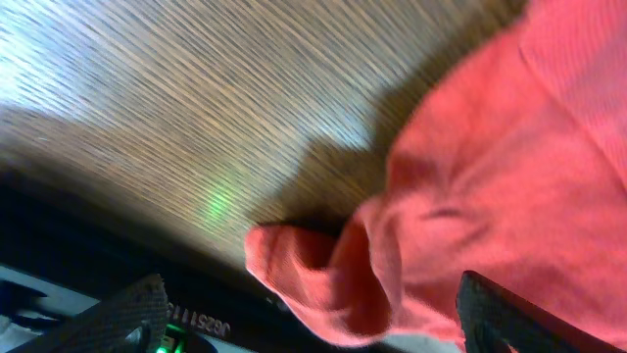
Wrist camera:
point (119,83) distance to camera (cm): 8.9
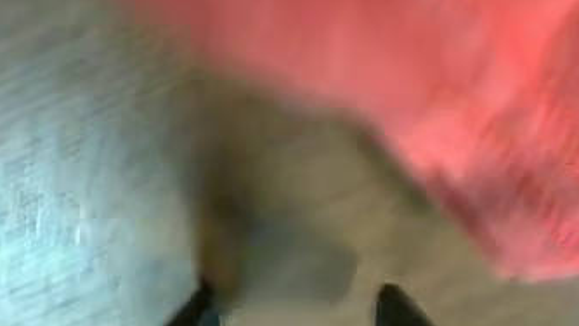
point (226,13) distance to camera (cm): 6.6
